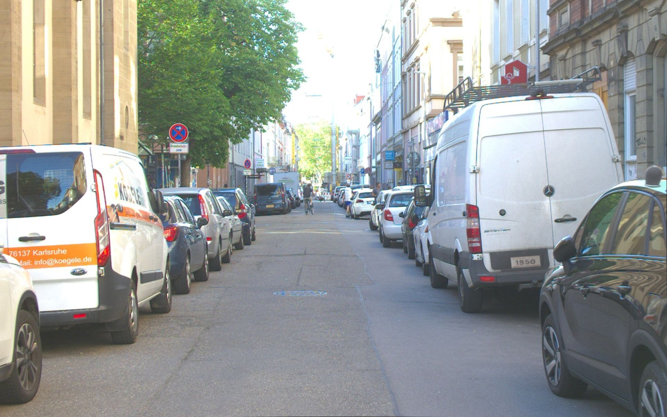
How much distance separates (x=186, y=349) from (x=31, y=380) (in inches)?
116

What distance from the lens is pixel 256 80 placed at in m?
53.5

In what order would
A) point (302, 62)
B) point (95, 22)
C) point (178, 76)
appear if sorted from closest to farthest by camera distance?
point (95, 22) < point (178, 76) < point (302, 62)

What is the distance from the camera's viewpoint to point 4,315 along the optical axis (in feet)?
24.9

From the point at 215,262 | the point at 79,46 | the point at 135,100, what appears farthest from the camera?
the point at 135,100

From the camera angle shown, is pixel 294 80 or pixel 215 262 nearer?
pixel 215 262

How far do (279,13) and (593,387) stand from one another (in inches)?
1945

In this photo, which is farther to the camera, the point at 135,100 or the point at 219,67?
the point at 219,67

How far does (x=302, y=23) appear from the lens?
183ft

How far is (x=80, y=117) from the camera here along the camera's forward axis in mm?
30571

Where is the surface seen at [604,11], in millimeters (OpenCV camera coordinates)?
(5602, -3917, 24415)

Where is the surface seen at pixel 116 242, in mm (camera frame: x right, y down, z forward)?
(-1957, 341, 10857)

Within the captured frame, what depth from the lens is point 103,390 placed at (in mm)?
9015

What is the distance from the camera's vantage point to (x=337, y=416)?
26.4ft

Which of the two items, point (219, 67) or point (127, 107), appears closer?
point (127, 107)

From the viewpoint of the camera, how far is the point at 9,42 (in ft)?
80.6

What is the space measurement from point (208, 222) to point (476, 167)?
6.33 m

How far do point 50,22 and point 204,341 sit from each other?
1952 centimetres

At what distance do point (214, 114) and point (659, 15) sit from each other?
26632mm

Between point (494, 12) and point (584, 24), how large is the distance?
15.0m

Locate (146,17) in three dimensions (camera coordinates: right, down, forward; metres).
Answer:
(-6.39, -6.40, 41.16)

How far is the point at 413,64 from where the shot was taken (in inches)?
3018

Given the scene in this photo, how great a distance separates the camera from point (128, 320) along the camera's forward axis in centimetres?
1124
